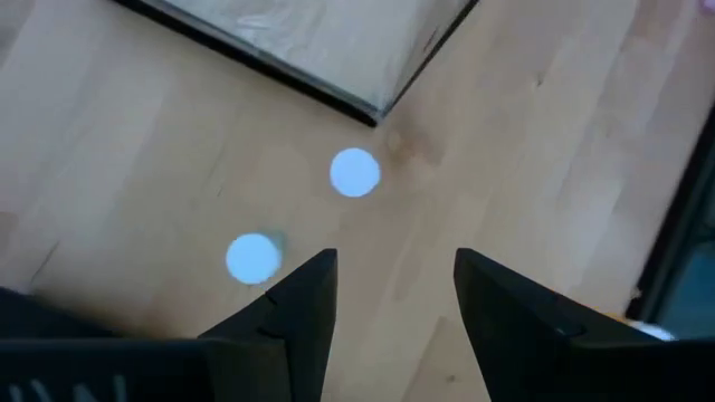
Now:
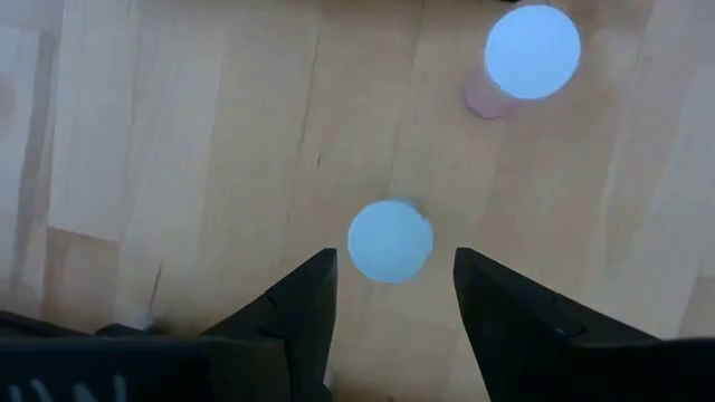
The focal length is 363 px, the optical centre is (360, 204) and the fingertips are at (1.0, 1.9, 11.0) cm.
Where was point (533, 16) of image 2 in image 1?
[354, 156]
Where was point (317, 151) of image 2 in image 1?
[220, 186]
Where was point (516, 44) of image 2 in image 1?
[345, 167]
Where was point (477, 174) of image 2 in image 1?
[328, 228]
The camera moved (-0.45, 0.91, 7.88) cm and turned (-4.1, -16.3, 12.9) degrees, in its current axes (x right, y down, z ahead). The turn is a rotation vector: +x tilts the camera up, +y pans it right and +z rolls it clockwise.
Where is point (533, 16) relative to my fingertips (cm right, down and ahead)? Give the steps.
Match in image 1: (354, 156)
Lens distortion: small
With the camera's turn undone = (354, 156) rotated by (4.1, 16.3, -12.9) degrees = (445, 118)
Disparity in y = 118 - 16 = 102 px
Pixels from centre = 118 - 204 = -86 px
Depth = (focal length * move down - pixels from centre * move ahead) / disparity = (363 * 0.91 - (-86) * 7.88) / 102 = (330.33 - (-677.68)) / 102 = 1008.01 / 102 = 9.9 cm
Right of the camera = (x - centre x) * depth / focal length = (533 - 360) * 9.9 / 363 = 4.7 cm
Down from the camera = (y - centre y) * depth / focal length = (16 - 204) * 9.9 / 363 = -5.1 cm
From the fingertips = (right, down, depth) - fingertips = (4.7, -5.1, 9.9) - (1.0, 1.9, 11.0) = (3.7, -7.0, -1.1) cm
Would the fingertips close on that exact spot? no
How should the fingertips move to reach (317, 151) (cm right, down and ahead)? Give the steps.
Match in image 1: (220, 186)
Lens distortion: small
With the camera's turn undone = (220, 186) rotated by (4.1, 16.3, -12.9) degrees = (325, 181)
Disparity in y = 181 - 151 = 30 px
Pixels from centre = 181 - 204 = -23 px
Depth = (focal length * move down - pixels from centre * move ahead) / disparity = (363 * 0.91 - (-23) * 7.88) / 30 = (330.33 - (-181.24)) / 30 = 511.57 / 30 = 17.1 cm
Right of the camera = (x - centre x) * depth / focal length = (317 - 360) * 17.1 / 363 = -2.0 cm
Down from the camera = (y - centre y) * depth / focal length = (151 - 204) * 17.1 / 363 = -2.5 cm
From the fingertips = (right, down, depth) - fingertips = (-2.0, -2.5, 17.1) - (1.0, 1.9, 11.0) = (-3.0, -4.4, 6.1) cm
Would the fingertips close on that exact spot? no
